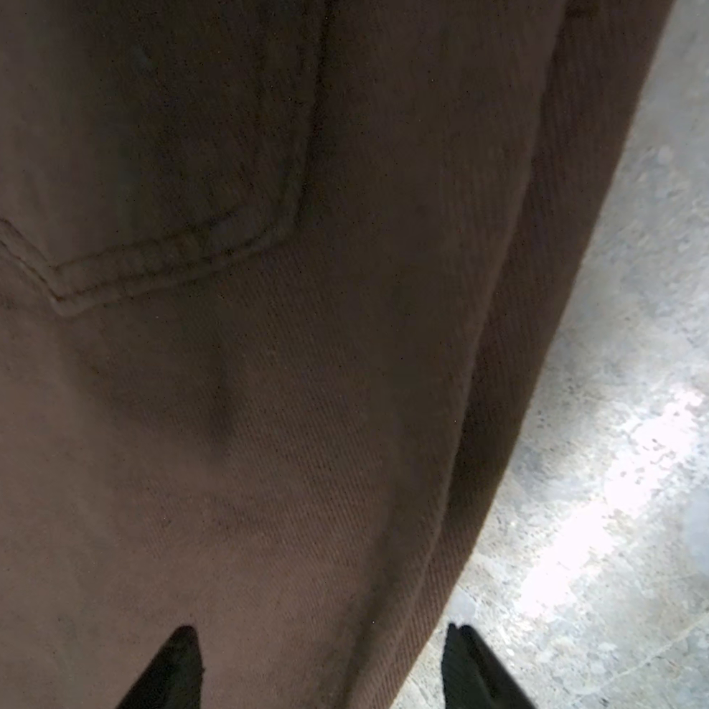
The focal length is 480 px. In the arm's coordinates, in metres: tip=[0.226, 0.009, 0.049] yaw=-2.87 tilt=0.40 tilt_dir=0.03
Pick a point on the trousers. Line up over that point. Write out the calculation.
Trousers: at (179, 214)
Going straight down, the gripper lands at: (365, 539)
Error right in the image ≈ -0.037 m
Error up in the image ≈ 0.075 m
Image right, in the arm's axes = (cos(yaw), sin(yaw)) = (cos(-2.87), sin(-2.87)) = (-0.963, -0.268)
Image up, in the arm's axes = (-sin(yaw), cos(yaw)) = (0.268, -0.963)
Move = error right × image right + error up × image up = -0.037 × (-0.963, -0.268) + 0.075 × (0.268, -0.963) = (0.056, -0.062) m
New position = tip + move = (0.226, 0.009) + (0.056, -0.062) = (0.282, -0.053) m
Length of the move = √(0.056² + (-0.062)²) = 0.084 m
Already lined up (within 0.02 m)? 0.084 ≥ 0.02, so no
